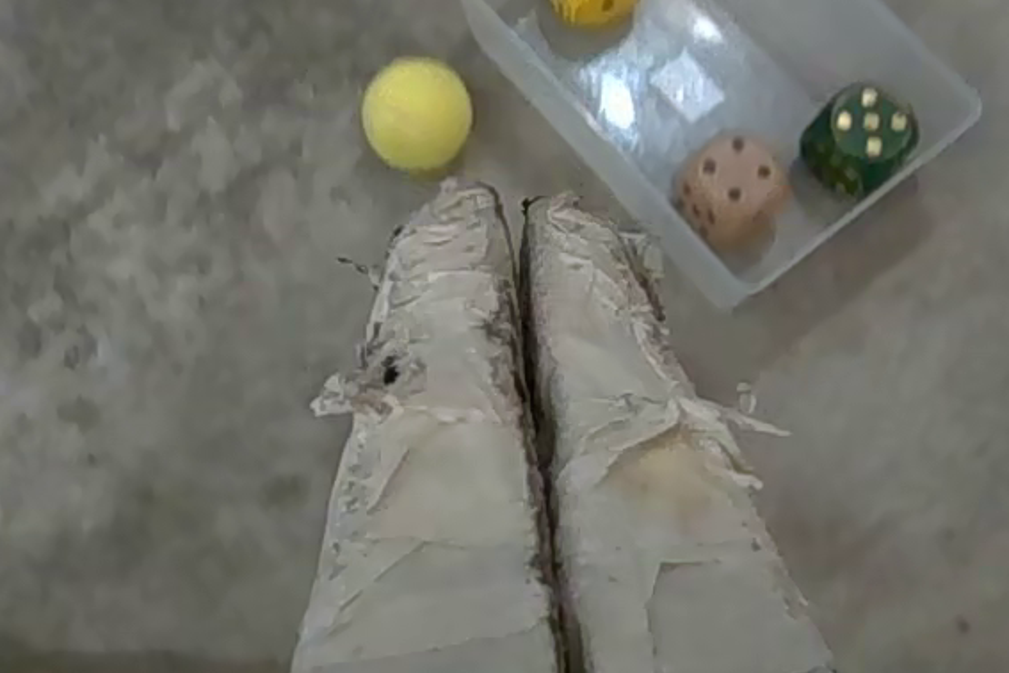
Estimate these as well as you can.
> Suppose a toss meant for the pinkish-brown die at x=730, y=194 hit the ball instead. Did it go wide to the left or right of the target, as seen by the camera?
Left
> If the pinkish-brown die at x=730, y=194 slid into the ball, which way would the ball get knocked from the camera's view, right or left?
Left
